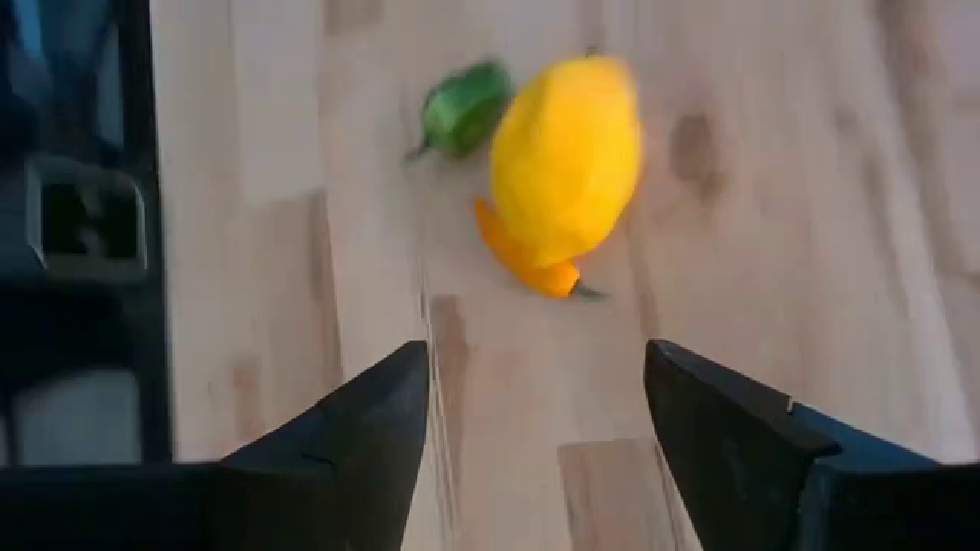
For a student exercise: find the displacement, in the gripper frame, from the fingertips to the orange stick @ (x=525, y=256). Tell me briefly.

Estimate: 0.1 cm left, 0.3 cm up and 6.6 cm forward.

